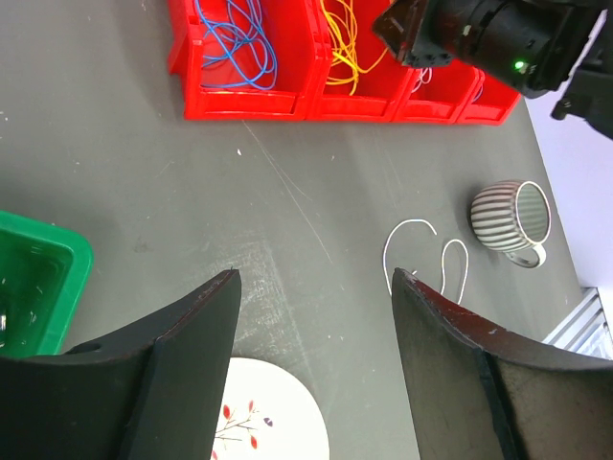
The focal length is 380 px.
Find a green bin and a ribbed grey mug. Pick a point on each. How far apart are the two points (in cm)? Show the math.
Green bin: pixel (45, 259), depth: about 25.7 cm
Ribbed grey mug: pixel (510, 211), depth: about 48.4 cm
Offset across the image: about 44.6 cm
Depth offset = 48.4 - 25.7 = 22.7 cm
Distance = sqrt(offset across the image^2 + depth offset^2) = sqrt(44.6^2 + 22.7^2) = 50.0 cm
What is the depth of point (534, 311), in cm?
60.8
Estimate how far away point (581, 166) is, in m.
0.672
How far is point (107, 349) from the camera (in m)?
0.072
